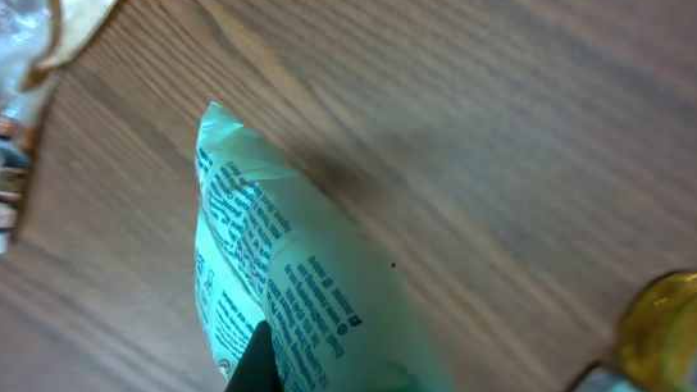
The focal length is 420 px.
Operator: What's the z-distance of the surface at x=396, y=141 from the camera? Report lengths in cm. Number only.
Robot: 21.0
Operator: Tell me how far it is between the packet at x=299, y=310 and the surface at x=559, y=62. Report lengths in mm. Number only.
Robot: 187
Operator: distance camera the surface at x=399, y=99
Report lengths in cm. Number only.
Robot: 20.9
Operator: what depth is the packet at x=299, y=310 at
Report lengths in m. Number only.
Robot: 0.076
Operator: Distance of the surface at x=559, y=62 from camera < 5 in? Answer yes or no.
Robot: No
